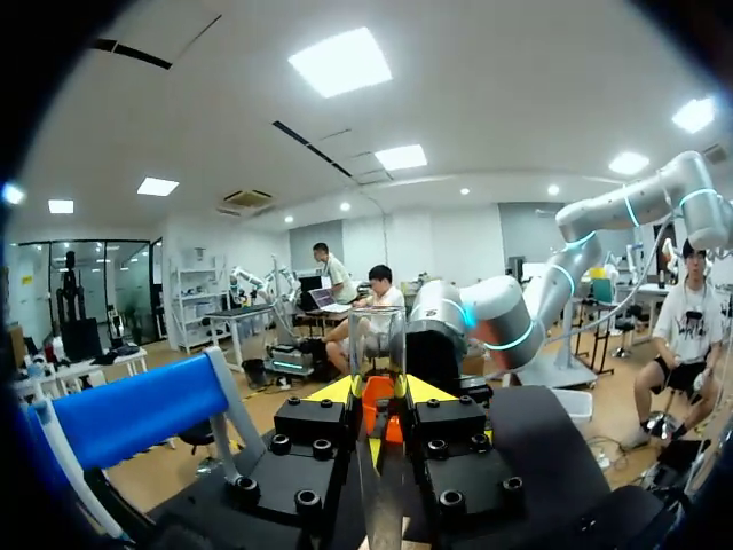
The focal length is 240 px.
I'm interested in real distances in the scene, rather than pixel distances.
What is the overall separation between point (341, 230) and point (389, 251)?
1.336 meters

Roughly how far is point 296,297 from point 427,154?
262.2 cm

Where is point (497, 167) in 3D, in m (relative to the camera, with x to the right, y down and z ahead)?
(1.881, -1.878, 3.175)

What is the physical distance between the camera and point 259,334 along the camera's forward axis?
4.631m

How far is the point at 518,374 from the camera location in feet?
6.402

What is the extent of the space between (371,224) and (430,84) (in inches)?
162.67

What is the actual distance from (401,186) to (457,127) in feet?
5.581

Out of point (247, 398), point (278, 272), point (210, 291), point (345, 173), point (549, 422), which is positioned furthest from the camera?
point (210, 291)

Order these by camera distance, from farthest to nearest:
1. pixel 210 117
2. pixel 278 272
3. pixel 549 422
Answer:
pixel 278 272
pixel 210 117
pixel 549 422

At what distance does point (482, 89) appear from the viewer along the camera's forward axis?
1460 mm

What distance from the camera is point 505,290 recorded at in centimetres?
35.7

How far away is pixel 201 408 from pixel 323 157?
3.142 metres

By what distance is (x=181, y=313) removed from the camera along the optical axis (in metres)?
3.110

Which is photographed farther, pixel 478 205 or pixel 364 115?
pixel 478 205

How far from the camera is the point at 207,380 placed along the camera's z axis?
0.694 feet

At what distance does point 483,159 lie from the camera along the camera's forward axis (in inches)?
115.20

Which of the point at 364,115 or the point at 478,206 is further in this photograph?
the point at 478,206

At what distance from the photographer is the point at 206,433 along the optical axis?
2.728 feet

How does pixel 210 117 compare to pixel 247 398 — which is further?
pixel 247 398

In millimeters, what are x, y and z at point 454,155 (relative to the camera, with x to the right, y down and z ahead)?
(1036, -1799, 2863)

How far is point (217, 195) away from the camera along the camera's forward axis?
3155 millimetres

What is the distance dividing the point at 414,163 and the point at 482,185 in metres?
1.504

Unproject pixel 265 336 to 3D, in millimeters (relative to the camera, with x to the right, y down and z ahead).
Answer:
(-2230, 974, 4372)
